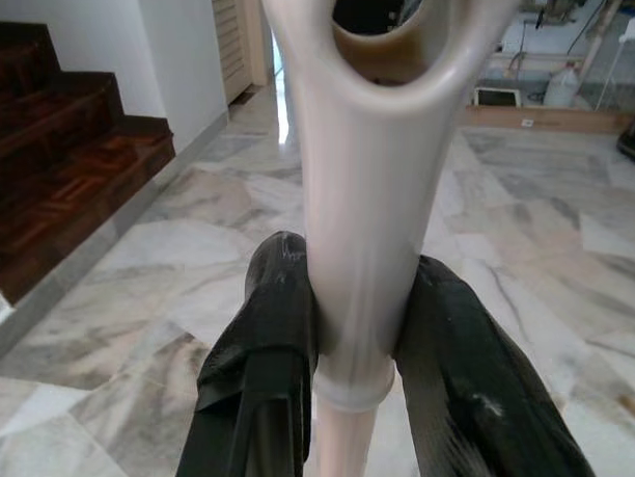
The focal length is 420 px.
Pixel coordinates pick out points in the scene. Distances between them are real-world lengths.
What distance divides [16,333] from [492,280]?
1.229 metres

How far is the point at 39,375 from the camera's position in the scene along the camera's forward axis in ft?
3.145

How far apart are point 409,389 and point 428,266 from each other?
0.024 meters

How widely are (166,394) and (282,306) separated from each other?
966 mm

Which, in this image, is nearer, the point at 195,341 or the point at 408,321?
the point at 408,321

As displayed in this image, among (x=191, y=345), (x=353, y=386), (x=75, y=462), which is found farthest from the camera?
(x=191, y=345)

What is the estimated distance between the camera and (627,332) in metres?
1.030

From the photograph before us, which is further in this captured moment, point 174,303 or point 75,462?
point 174,303

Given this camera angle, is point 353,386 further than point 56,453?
No

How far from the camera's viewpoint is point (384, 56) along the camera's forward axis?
64 mm

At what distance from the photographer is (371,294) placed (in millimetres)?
76

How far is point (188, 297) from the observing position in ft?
3.803

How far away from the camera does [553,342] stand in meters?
1.009

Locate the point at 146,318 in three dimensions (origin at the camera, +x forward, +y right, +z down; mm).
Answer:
(1098, -441, 207)

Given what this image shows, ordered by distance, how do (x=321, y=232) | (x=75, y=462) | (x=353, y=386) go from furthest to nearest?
1. (x=75, y=462)
2. (x=353, y=386)
3. (x=321, y=232)

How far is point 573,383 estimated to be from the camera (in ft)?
2.998

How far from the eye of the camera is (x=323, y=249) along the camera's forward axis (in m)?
0.073

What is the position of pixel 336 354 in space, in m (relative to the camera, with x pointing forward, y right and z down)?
(0.088, 0.004, 0.024)

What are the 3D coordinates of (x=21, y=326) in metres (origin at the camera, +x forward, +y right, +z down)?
(1.028, -0.714, 0.213)

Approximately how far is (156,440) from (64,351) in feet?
1.152

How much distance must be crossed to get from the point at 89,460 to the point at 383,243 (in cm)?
96.9

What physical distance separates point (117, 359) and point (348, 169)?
42.76 inches

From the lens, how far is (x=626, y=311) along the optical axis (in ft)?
3.570
